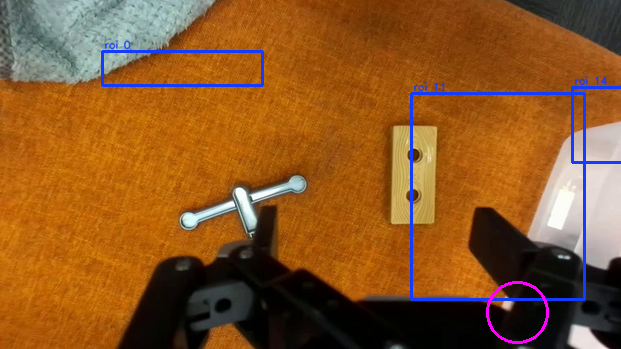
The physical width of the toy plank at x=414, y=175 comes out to 0.04 m.
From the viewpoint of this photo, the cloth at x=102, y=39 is 0.28 m away.
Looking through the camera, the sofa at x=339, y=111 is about 0.32 m away.
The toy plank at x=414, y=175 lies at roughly 0.31 m from the camera.
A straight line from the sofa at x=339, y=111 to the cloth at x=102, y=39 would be 0.20 m long.
